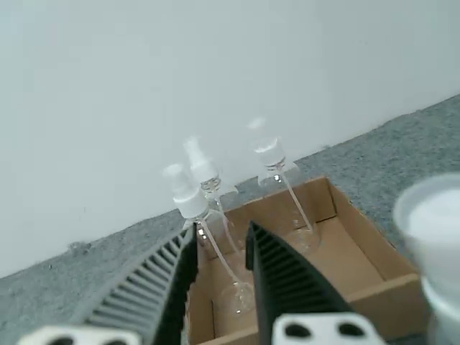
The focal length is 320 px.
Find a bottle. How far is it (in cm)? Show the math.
Position in the image: (280, 175)
Opposite edges: (266, 194), (302, 176)
Size in pixels = √((302 − 266)² + (194 − 176)²) = 40 px
Physical size ≈ 4.0 cm
Depth = focal length × physical size / size in pixels = 320 × 4.0 / 40 = 32.0 cm
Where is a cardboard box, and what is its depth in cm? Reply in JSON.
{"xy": [374, 278], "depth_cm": 27.6}
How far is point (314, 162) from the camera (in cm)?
48.9
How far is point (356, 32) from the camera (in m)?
0.452
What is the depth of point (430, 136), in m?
0.440
